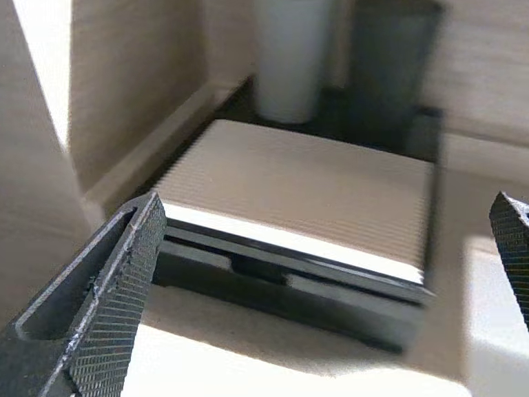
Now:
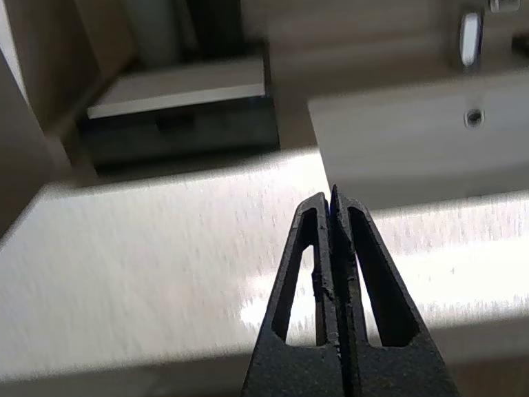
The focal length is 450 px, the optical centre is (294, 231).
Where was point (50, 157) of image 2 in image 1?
[85, 222]
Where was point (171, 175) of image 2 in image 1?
[226, 335]
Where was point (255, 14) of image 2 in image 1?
[442, 71]
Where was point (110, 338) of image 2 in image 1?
out of view
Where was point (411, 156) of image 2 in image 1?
out of view
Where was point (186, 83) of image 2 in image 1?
[301, 187]
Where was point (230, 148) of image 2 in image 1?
[328, 325]
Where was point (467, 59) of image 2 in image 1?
out of view
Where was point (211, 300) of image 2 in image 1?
out of view
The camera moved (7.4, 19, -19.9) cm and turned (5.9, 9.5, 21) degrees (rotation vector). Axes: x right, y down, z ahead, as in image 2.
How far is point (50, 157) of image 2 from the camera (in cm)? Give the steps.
In image 1: (85, 222)
Lens distortion: small
With the camera's turn undone = (85, 222) rotated by (-5.9, -9.5, -21) degrees = (5, 368)
Disparity in y = 368 - 157 = 211 px
Pixels from centre = 368 - 231 = 137 px
Depth = (focal length × move down - pixels from centre × move ahead) / disparity = (450 × 19 - 137 × (-19.9)) / 211 = (8550 - (-2726.3)) / 211 = 11276.3 / 211 = 53.4 cm
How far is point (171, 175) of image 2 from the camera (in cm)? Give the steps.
In image 1: (226, 335)
Lens distortion: small
With the camera's turn undone = (226, 335) rotated by (-5.9, -9.5, -21) degrees = (199, 422)
Disparity in y = 422 - 175 = 247 px
Pixels from centre = 422 - 231 = 191 px
Depth = (focal length × move down - pixels from centre × move ahead) / disparity = (450 × 19 - 191 × (-19.9)) / 247 = (8550 - (-3800.9)) / 247 = 12350.9 / 247 = 50.0 cm
